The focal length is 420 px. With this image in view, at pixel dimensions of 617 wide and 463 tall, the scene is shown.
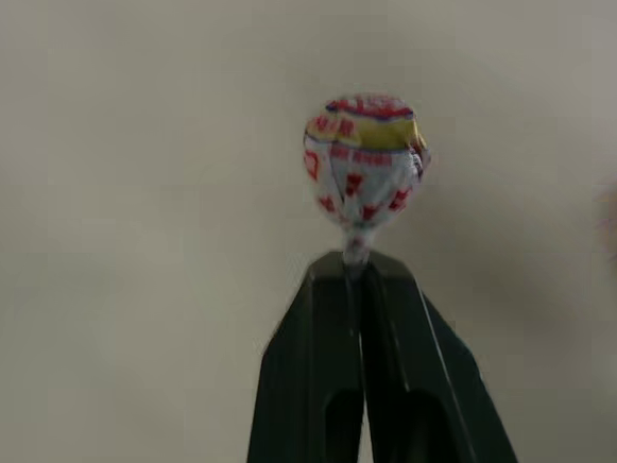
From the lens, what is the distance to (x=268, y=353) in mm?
67

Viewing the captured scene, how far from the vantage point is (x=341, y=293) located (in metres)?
0.075

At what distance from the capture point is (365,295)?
0.257ft

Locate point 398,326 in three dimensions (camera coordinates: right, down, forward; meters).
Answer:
(0.014, 0.015, 0.067)

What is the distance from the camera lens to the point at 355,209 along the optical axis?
8.3 cm

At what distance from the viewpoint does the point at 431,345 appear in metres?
0.064

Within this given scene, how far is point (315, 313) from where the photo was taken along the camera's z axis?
0.069 metres

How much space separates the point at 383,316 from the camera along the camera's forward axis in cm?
6.9

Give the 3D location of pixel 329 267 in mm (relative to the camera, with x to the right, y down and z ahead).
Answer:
(4, 7, 81)

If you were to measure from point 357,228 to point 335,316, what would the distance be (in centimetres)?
2.2

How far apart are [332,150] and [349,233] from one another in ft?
0.056

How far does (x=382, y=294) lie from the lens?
73 millimetres

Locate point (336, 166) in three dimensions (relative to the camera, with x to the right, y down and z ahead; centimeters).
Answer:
(0.5, -1.3, 8.4)

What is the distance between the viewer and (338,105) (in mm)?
90
